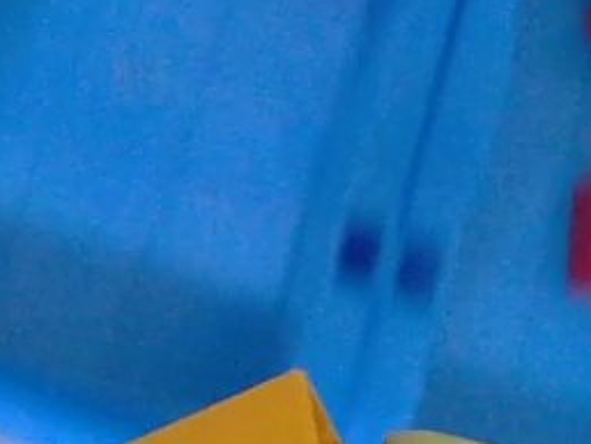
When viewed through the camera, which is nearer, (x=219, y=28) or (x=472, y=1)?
(x=472, y=1)

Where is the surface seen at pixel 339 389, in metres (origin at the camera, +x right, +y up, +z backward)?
(0.007, -0.028, -0.158)

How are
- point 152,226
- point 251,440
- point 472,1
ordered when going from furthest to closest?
point 152,226, point 472,1, point 251,440

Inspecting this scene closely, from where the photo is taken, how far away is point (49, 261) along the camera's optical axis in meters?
0.27

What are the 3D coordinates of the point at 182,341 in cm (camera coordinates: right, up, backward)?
(-3.3, -3.4, -26.7)

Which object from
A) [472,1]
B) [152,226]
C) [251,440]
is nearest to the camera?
[251,440]

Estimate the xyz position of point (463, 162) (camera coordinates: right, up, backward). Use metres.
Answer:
(0.029, 0.011, -0.162)

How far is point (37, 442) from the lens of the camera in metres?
0.21

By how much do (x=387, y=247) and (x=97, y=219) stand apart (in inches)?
5.22

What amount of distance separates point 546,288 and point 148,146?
123 millimetres

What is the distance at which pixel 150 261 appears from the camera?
10.59 inches

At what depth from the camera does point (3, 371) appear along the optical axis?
263 mm

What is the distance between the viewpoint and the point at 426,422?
0.27 m

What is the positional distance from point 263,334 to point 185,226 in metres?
0.04

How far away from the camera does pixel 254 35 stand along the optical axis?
278 mm

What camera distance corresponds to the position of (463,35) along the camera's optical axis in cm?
16.5

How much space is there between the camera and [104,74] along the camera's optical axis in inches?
10.81

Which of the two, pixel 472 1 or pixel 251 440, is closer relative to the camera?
pixel 251 440

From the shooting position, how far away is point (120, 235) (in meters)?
0.27

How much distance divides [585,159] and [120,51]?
0.14 metres

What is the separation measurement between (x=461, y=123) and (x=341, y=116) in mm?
114

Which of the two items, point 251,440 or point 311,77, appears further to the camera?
point 311,77

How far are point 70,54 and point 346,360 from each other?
0.524 feet
